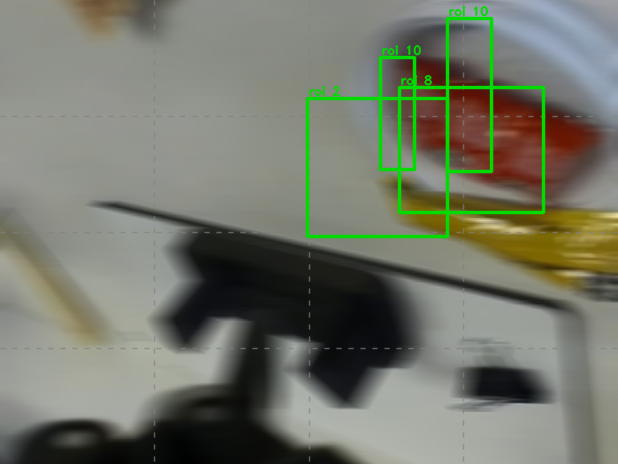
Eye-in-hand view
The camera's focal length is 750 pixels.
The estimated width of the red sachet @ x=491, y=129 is 3.1 cm.
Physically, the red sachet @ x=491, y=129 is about 6.7 cm in length.
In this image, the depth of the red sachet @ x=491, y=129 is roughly 24.3 cm.
